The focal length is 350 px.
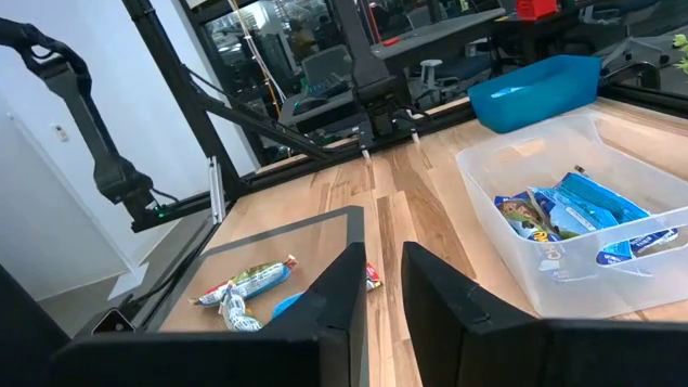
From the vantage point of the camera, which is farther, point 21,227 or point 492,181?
point 21,227

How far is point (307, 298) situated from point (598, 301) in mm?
271

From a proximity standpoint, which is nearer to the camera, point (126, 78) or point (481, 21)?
point (481, 21)

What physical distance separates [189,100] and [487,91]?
23.67 inches

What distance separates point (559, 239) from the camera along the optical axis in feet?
0.995

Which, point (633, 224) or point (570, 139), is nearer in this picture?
point (633, 224)

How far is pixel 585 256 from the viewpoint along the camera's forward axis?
240mm

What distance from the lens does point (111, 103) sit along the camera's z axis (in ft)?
10.172

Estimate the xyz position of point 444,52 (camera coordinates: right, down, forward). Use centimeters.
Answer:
(31.1, -43.5, 107.8)

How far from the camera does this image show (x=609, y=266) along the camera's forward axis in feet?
0.811

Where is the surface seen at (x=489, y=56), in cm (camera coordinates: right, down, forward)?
(140.9, -132.6, 338.0)

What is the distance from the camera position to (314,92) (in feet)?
4.078

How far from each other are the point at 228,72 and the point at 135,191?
10.219ft

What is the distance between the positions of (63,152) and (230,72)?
163.6 cm

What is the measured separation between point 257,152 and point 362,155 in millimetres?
2961

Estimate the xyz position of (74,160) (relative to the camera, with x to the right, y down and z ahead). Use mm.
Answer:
(-2060, -248, 2696)

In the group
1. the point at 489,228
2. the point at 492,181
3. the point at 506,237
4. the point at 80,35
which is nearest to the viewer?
the point at 506,237

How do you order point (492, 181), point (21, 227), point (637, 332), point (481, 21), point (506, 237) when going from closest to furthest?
1. point (637, 332)
2. point (506, 237)
3. point (492, 181)
4. point (481, 21)
5. point (21, 227)

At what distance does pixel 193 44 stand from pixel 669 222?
12.783 feet

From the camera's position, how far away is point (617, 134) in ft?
1.521

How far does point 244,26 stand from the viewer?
3425 millimetres

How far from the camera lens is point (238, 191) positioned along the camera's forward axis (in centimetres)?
81.4

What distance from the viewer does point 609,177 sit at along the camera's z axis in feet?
1.279
